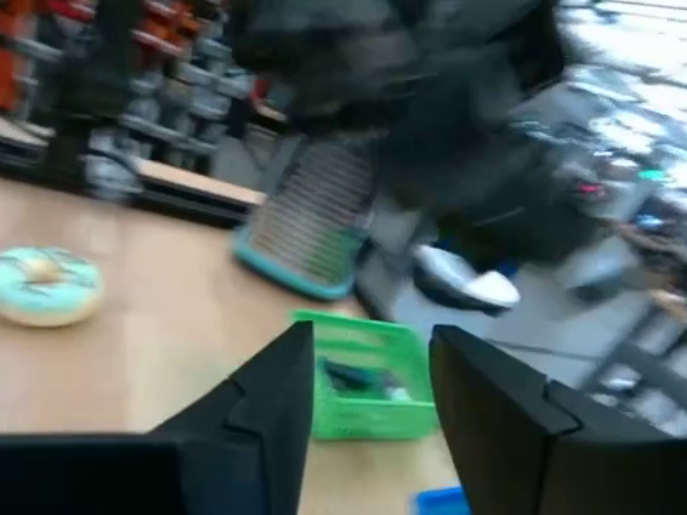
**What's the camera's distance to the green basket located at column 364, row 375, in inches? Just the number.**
18.0

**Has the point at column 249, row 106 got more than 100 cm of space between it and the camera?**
Yes

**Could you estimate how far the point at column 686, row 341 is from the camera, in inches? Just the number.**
102.3

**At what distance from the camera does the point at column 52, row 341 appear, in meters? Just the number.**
0.330

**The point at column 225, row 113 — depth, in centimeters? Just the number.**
202.9

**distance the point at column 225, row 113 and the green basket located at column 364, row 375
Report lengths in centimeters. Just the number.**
182.6

